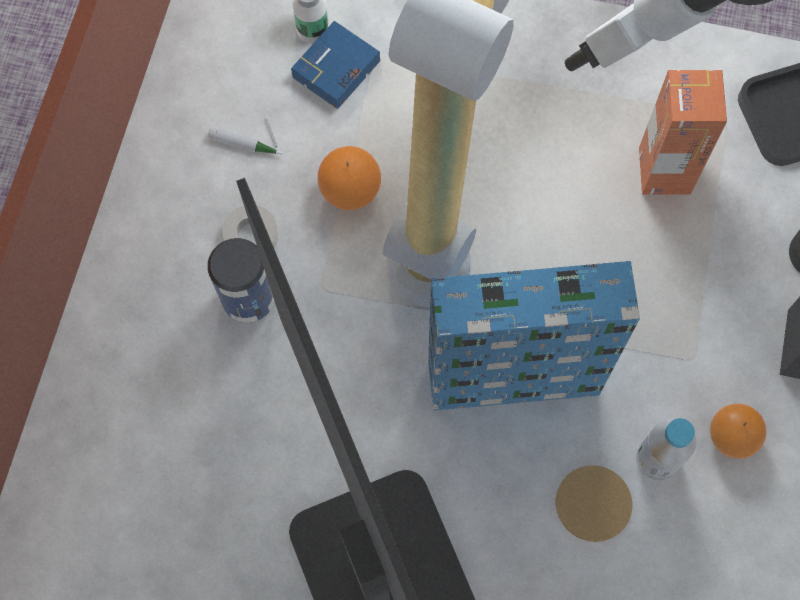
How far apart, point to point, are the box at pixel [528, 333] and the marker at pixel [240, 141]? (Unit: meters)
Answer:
0.55m
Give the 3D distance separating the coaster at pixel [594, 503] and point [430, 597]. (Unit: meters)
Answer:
0.22m
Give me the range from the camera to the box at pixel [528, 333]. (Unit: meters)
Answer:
1.26m
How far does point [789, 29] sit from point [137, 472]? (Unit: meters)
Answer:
1.66m
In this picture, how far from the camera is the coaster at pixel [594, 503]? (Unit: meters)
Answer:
1.48m
